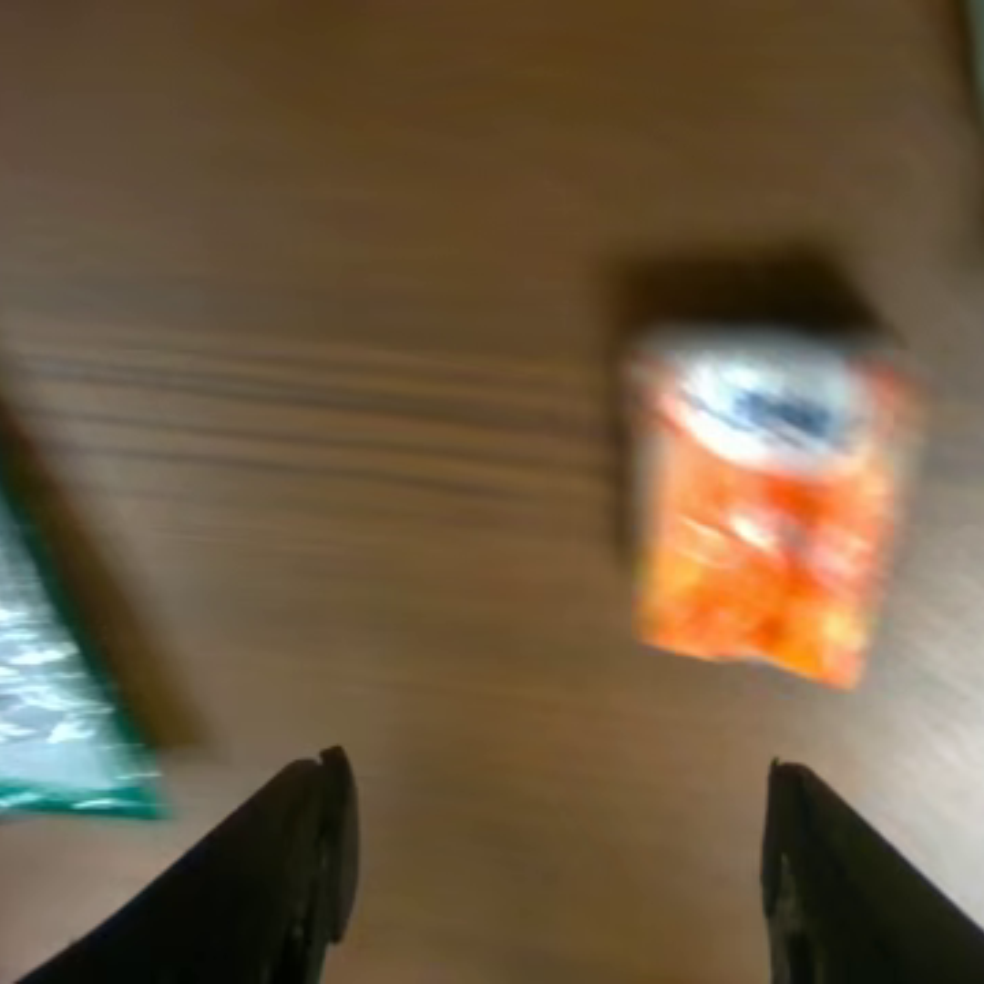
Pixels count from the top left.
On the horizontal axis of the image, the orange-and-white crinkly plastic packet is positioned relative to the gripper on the right.
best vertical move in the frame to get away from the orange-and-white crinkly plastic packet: down
